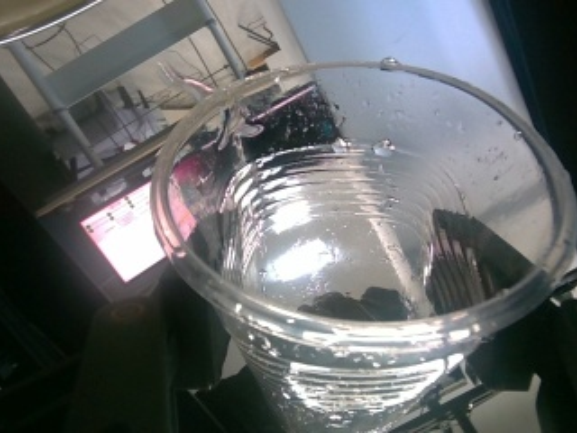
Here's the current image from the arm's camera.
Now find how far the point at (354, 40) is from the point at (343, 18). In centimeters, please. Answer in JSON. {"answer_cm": 9.0}
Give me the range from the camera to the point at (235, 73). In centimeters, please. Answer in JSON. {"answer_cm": 165.4}
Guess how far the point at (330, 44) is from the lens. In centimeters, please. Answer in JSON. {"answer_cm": 152.7}
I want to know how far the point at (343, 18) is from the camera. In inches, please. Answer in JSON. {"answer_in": 59.1}
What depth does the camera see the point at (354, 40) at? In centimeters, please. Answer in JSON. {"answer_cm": 151.9}
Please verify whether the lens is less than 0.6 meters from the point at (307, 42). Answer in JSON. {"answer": false}
